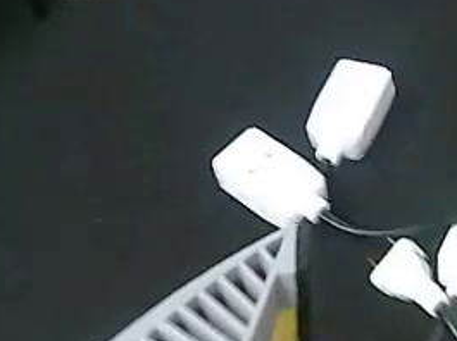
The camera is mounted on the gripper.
Would you mind estimating how wide one of the outlet blocks is (mm)? ~34 mm
Estimate the distance from the camera to the loose plug. (Unit: mm) ~320 mm
